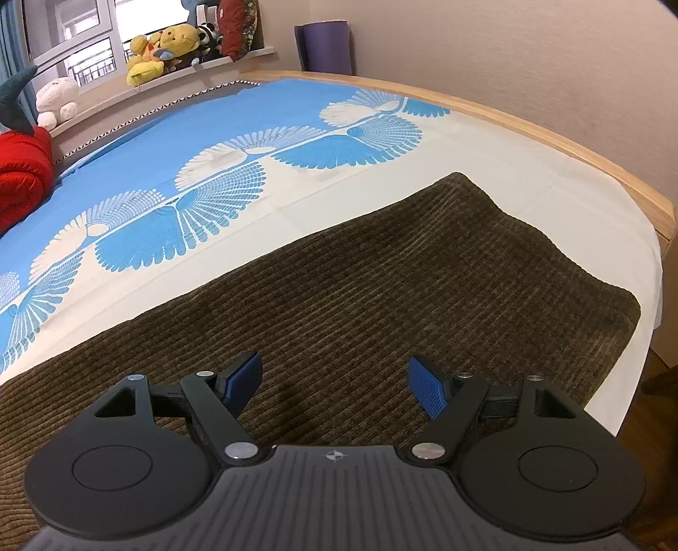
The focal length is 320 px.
Q1. How much distance separates the camera from the point at column 386, row 64? Reply in plain English.
A1. The camera's distance to the point at column 386, row 64 comes out to 1.009 meters.

Q2. How much distance separates the camera from the point at column 267, row 97? Reply in plain English.
A2. The camera's distance to the point at column 267, row 97 comes out to 0.797 meters.

Q3. How much distance separates the camera from the point at column 551, row 376? Reply in plain English.
A3. The camera's distance to the point at column 551, row 376 comes out to 0.170 meters.

Q4. How much distance separates the camera from the point at column 115, row 97? Reply in plain English.
A4. The camera's distance to the point at column 115, row 97 comes out to 0.882 meters.

